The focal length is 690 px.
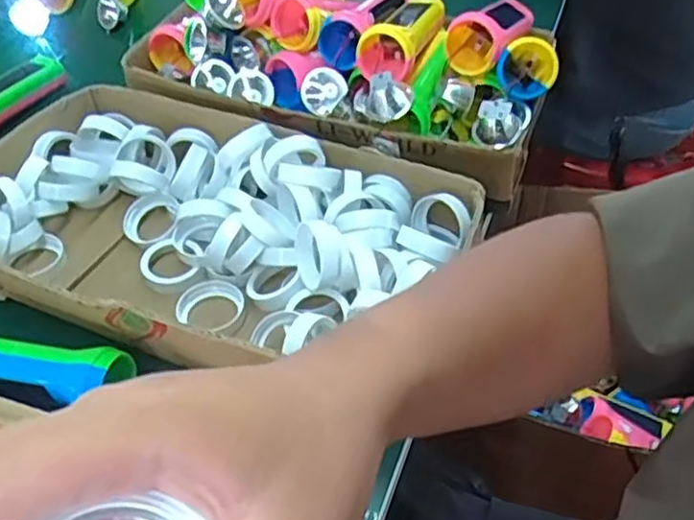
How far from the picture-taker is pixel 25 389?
1.642 ft

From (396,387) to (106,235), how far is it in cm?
46.8

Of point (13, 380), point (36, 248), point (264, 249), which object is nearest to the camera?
point (13, 380)

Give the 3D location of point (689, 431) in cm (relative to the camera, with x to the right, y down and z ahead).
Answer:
(15.2, 7.6, 30.2)

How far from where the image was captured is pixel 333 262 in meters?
0.522

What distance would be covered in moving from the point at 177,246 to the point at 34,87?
1.080 feet

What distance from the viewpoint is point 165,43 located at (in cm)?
72.6

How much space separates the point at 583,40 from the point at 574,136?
0.159 metres

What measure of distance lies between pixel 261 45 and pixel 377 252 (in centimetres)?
28.4

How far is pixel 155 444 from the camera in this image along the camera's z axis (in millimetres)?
166

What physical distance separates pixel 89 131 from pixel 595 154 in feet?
2.510

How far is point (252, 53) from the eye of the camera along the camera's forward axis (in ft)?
2.231

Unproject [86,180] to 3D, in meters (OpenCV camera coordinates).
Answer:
(-0.233, -0.071, 0.634)

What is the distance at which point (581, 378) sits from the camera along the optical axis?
1.120 feet

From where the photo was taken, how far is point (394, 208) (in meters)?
0.571

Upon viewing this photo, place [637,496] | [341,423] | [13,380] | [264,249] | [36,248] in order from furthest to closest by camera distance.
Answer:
[36,248], [264,249], [13,380], [637,496], [341,423]

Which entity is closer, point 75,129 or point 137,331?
point 137,331

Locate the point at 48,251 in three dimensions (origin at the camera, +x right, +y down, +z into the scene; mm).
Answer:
(-260, -7, 618)

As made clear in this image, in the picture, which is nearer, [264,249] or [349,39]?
[264,249]

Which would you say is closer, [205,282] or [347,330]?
[347,330]

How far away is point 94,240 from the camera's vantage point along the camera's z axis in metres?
0.626

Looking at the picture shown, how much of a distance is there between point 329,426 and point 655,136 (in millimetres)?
975

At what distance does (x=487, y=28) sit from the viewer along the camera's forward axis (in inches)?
24.14
